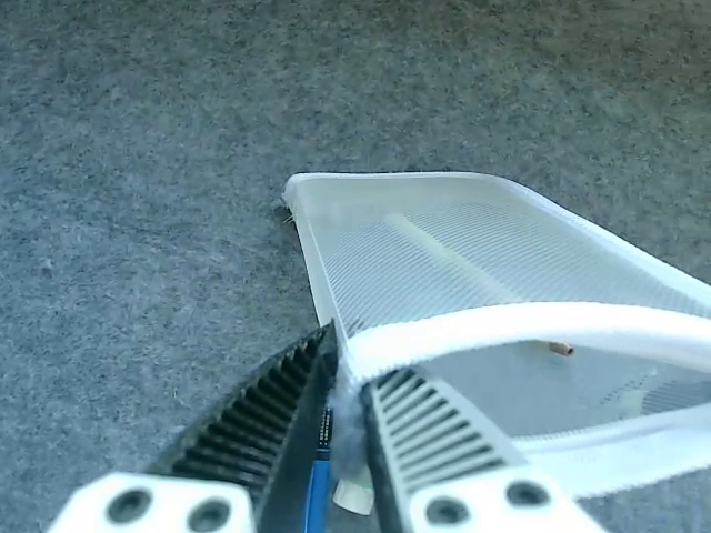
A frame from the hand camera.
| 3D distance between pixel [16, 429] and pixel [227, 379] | 4.3 inches |
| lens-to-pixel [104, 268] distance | 11.3 inches |
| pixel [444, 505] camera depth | 2.8 inches |
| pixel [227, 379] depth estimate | 10.7 inches |
